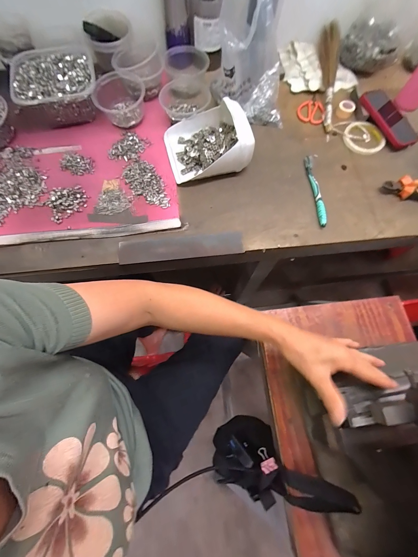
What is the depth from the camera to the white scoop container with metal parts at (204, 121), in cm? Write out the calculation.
Edge pixels: (167, 155), (251, 128)
Physical size parallel to the image plane ≈ 19.2 cm
Size in the image = √((251 − 167)² + (155 − 128)²) = 88 px
Focal length ≈ 230 px
Depth = focal length × physical size / size in the image = 230 × 19.2 / 88 = 50.2 cm
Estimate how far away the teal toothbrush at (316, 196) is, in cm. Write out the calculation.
Edge pixels: (307, 155), (325, 227)
Physical size parallel to the image plane ≈ 16.3 cm
Size in the image = √((325 − 307)² + (227 − 155)²) = 74 px
Depth = focal length × physical size / size in the image = 230 × 16.3 / 74 = 50.7 cm
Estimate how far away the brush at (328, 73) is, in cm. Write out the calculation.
Edge pixels: (327, 23), (327, 140)
Physical size parallel to the image plane ≈ 29.8 cm
Size in the image = 140 − 23 = 117 px
Depth = focal length × physical size / size in the image = 230 × 29.8 / 117 = 58.6 cm
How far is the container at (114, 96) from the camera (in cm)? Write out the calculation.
Edge pixels: (120, 71), (120, 128)
Physical size parallel to the image plane ≈ 13.1 cm
Size in the image = 128 − 71 = 57 px
Depth = focal length × physical size / size in the image = 230 × 13.1 / 57 = 52.9 cm
